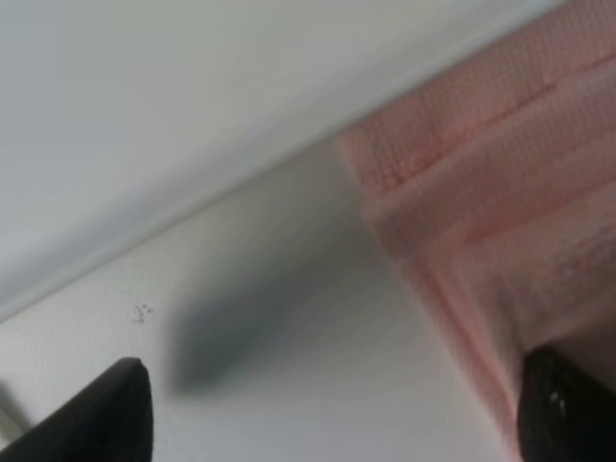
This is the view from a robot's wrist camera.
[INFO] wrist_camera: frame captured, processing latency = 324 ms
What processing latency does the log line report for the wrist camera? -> 324 ms
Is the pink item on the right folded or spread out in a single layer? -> The pink item is folded.
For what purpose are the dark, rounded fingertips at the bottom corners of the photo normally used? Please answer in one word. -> Gripping
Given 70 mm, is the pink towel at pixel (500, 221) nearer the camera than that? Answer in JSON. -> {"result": false}
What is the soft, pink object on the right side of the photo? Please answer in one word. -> Cloth
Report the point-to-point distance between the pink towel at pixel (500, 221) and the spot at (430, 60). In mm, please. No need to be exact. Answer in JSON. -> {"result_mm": 34}
